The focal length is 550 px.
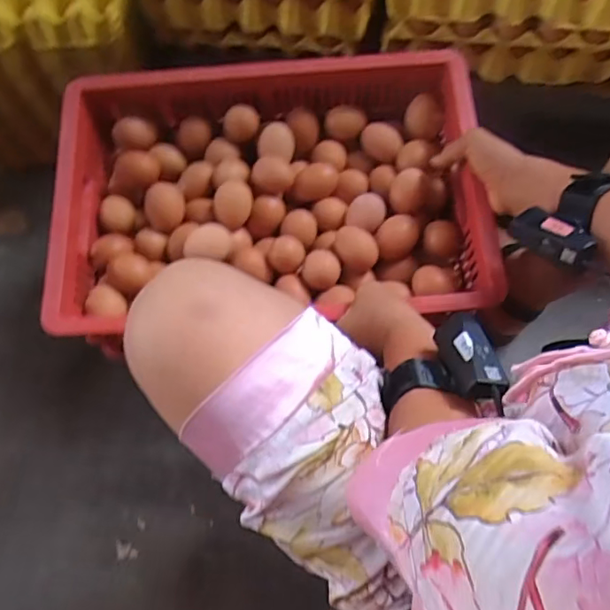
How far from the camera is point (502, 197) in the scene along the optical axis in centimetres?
56.7

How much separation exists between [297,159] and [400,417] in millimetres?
406

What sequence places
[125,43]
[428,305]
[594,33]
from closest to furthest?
[428,305], [594,33], [125,43]

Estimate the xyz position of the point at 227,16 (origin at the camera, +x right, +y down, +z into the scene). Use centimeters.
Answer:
(-10.2, -37.9, 72.3)

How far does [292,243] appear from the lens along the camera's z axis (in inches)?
24.51

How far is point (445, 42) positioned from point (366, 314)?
1.311ft

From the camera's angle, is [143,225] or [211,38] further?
[211,38]

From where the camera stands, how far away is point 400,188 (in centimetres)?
65.5

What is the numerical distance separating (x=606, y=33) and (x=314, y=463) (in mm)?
602

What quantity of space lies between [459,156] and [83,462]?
0.647 meters

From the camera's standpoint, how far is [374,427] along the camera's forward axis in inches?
15.88

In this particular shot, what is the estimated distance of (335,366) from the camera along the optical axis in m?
0.400

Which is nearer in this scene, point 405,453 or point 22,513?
point 405,453

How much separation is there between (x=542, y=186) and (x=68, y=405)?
697 mm

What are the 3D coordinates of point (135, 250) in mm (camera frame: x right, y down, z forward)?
(-196, -63, 637)

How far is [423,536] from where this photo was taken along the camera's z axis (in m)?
0.194

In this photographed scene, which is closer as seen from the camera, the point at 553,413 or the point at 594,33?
the point at 553,413

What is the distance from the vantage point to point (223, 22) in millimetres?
734

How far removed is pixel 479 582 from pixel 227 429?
236mm

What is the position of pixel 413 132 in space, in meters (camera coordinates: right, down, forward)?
(0.137, -0.219, 0.697)

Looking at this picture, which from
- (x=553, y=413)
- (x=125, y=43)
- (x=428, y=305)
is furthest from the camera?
(x=125, y=43)

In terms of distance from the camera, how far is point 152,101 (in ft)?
2.249

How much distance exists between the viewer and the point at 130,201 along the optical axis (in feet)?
2.285
